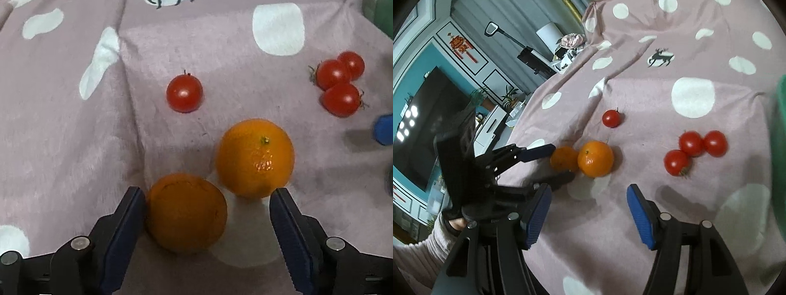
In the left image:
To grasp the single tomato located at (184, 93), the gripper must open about 2.8 centimetres.
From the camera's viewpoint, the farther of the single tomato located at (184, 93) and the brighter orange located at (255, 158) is the single tomato.
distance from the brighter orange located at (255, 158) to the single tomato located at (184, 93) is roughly 8.0 centimetres
